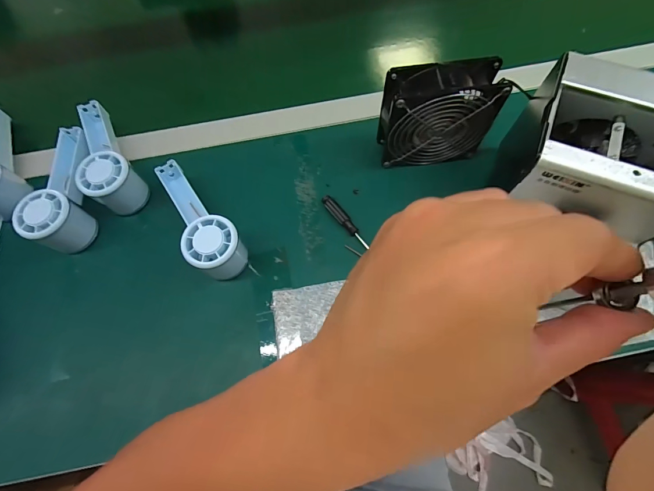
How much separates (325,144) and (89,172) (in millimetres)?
276

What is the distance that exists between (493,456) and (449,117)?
992mm

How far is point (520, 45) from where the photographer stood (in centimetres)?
152.6

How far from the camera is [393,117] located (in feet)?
1.162

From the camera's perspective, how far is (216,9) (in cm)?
117.1

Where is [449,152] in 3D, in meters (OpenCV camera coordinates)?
(0.147, -0.112, 0.415)

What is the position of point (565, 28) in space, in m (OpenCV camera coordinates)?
(0.939, -0.854, 1.355)

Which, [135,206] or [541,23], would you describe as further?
[541,23]

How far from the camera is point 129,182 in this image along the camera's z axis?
15.56 inches

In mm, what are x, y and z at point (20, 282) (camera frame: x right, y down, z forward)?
(-365, 44, 411)

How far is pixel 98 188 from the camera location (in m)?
0.382

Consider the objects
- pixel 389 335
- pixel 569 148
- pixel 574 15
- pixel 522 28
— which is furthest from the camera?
pixel 522 28

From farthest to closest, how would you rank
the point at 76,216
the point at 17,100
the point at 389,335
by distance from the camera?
the point at 17,100, the point at 76,216, the point at 389,335

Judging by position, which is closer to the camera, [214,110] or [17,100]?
[17,100]

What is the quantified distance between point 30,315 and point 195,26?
3.408ft

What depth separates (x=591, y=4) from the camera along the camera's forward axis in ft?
4.131

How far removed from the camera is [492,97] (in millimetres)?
345

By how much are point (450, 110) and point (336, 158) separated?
0.147m

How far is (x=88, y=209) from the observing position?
40.9 centimetres

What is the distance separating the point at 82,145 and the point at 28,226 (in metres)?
0.119

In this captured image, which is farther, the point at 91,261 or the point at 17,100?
the point at 17,100

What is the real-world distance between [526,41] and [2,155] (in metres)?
1.841

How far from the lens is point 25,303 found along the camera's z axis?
40.2cm
